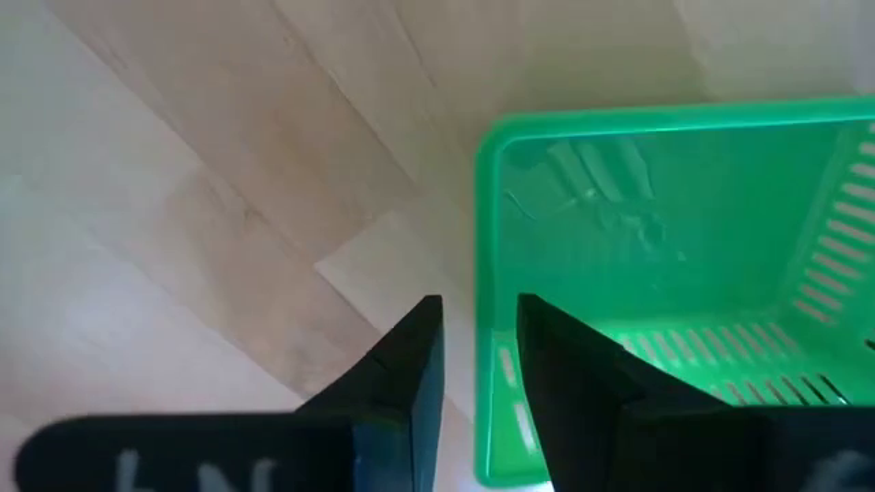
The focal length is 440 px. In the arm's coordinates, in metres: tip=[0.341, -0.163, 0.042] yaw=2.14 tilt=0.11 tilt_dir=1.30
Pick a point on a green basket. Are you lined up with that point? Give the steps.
Green basket: pixel (676, 217)
Going straight down, the gripper lands at: (455, 237)
Gap right in the image ~ 0.081 m
Gap up in the image ~ 0.004 m
Image right, in the arm's axes = (cos(yaw), sin(yaw)) = (cos(2.14), sin(2.14)) = (-0.539, 0.842)
Image up, in the arm's axes = (-sin(yaw), cos(yaw)) = (-0.842, -0.539)
Move = gap right * image right + gap up * image up = 0.081 * (-0.539, 0.842) + 0.004 * (-0.842, -0.539) = (-0.047, 0.066) m
Target = tip + move = (0.341, -0.163) + (-0.047, 0.066) = (0.294, -0.097) m
Length of the move = sqrt((-0.047)**2 + 0.066**2) = 0.081 m
Lined up (within 0.02 m)? 0.081 >= 0.02, so no
